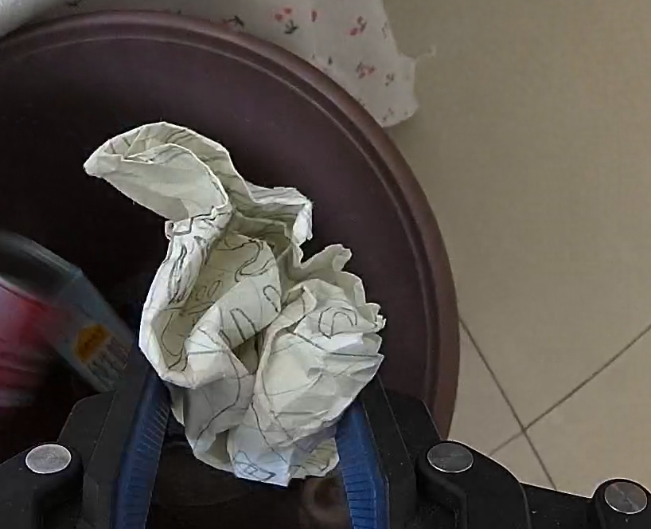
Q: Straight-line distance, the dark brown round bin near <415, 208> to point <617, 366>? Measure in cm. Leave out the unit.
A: 36.0
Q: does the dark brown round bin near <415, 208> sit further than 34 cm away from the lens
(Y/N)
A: N
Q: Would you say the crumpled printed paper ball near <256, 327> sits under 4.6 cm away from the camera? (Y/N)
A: N
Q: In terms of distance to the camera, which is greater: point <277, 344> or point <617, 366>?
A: point <617, 366>
